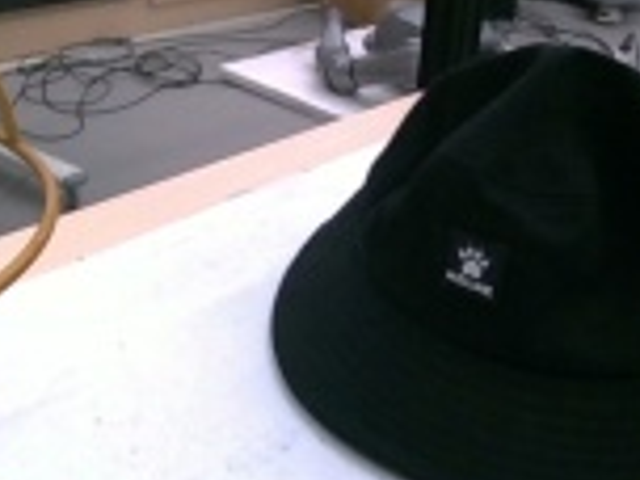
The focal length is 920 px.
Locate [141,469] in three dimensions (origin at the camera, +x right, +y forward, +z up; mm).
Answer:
(-82, 419, -105)

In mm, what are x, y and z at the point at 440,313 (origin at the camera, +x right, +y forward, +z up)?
(58, 446, -36)

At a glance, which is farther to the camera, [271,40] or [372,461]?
[271,40]

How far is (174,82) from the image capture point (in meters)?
2.701

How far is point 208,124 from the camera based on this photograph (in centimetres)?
242.9

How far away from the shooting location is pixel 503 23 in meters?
3.362

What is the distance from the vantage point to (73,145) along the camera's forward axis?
226.8 centimetres

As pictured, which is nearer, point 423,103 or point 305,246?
point 423,103

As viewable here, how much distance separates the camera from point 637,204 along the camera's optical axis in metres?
0.411

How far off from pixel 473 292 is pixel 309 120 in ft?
6.880

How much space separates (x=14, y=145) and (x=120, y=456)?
18.8cm

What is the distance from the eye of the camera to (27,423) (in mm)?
442

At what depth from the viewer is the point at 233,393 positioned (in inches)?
18.52

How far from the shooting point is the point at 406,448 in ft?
1.393

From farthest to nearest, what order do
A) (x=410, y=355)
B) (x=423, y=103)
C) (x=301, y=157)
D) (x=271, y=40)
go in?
(x=271, y=40) → (x=301, y=157) → (x=423, y=103) → (x=410, y=355)

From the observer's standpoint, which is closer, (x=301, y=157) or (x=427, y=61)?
(x=301, y=157)

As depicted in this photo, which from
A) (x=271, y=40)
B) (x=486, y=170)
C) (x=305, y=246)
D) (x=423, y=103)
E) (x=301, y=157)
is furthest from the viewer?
(x=271, y=40)

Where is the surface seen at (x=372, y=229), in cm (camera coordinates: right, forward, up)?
(2.7, 48.1, 0.6)

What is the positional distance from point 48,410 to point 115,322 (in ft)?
0.265

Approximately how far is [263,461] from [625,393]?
0.170 metres

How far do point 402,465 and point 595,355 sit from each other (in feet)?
0.333

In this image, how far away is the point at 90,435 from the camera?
438mm

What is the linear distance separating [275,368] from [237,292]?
7.7cm
